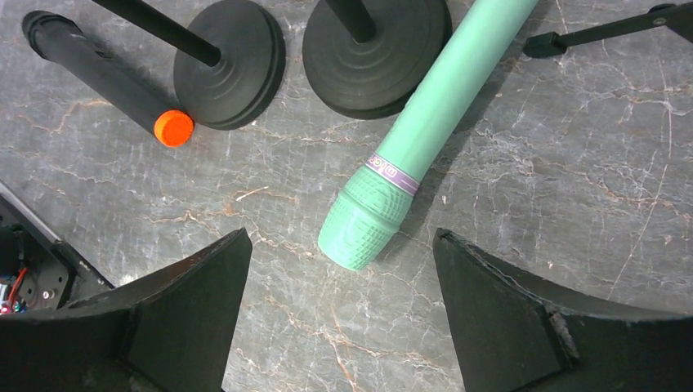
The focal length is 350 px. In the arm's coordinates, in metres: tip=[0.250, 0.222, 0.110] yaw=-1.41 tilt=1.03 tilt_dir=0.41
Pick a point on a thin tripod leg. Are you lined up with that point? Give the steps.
Thin tripod leg: at (605, 28)
Going straight down, the gripper lands at: (385, 234)
Gap right in the picture ≈ 0.116 m
Gap up in the picture ≈ 0.103 m
Picture right, in the arm's axes = (cos(yaw), sin(yaw)) = (cos(-1.41), sin(-1.41)) = (0.160, -0.987)
Picture up, in the arm's axes = (-sin(yaw), cos(yaw)) = (0.987, 0.160)
Move = gap right × picture right + gap up × picture up = 0.116 × (0.160, -0.987) + 0.103 × (0.987, 0.160) = (0.120, -0.098) m
Target = tip + move = (0.250, 0.222) + (0.120, -0.098) = (0.370, 0.124) m
Distance to move = √(0.120² + (-0.098)²) = 0.155 m
Lined up (within 0.02 m)? 0.155 ≥ 0.02, so no
